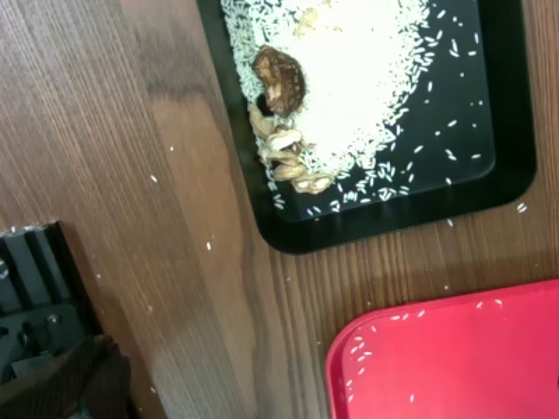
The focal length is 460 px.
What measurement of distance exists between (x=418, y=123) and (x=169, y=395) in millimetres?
288

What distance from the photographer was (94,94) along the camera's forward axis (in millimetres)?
322

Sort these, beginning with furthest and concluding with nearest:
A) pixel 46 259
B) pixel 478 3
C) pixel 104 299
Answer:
pixel 104 299
pixel 46 259
pixel 478 3

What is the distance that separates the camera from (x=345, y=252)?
1.130 feet

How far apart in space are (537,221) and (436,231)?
83 mm

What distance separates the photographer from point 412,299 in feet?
1.159

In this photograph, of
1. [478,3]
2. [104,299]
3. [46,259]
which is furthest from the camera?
[104,299]

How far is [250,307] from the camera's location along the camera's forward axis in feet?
1.176

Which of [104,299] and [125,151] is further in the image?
[104,299]

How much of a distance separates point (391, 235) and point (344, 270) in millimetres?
45

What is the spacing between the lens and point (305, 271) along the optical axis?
13.77 inches

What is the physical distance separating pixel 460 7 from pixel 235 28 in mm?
154

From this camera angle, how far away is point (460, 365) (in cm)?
36.6

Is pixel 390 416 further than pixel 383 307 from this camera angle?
Yes

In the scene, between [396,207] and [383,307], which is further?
[383,307]

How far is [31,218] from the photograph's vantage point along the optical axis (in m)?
0.345

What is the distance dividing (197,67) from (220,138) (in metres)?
0.050

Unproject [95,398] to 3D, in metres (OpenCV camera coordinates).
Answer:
(-0.034, 0.035, 0.091)

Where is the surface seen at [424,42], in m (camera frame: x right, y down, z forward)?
(0.100, -0.116, 0.300)

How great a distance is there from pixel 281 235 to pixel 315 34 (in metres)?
0.140

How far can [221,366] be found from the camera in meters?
0.372

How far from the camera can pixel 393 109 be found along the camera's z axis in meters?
0.312

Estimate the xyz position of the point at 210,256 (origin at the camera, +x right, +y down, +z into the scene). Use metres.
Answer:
(-0.050, 0.035, 0.349)
